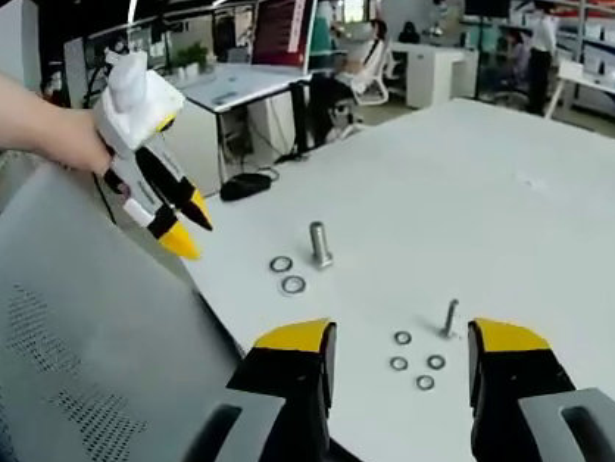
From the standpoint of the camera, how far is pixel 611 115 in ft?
9.117

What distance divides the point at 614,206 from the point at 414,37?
5.433 m

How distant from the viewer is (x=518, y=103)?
3445 millimetres

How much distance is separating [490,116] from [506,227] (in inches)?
25.75

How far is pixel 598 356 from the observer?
0.693ft

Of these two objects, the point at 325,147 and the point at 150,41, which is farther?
the point at 150,41

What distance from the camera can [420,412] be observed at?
24.1 centimetres

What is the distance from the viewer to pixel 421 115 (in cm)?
90.9

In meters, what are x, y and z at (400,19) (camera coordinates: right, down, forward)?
(1.537, -3.891, 4.622)

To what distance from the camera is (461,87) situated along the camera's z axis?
12.459 feet

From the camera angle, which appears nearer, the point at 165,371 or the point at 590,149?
the point at 165,371

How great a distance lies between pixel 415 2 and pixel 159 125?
6213 mm

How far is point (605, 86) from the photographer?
1744mm

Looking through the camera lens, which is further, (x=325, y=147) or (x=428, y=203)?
(x=325, y=147)

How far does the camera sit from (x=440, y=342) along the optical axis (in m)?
0.297

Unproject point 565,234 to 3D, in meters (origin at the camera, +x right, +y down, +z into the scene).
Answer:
(0.405, 0.020, 0.375)

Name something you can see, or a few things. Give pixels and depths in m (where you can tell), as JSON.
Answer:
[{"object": "small washers", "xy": [433, 362], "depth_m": 0.280}, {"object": "grey mesh chair", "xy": [56, 378]}]

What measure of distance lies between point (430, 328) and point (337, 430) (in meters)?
0.151
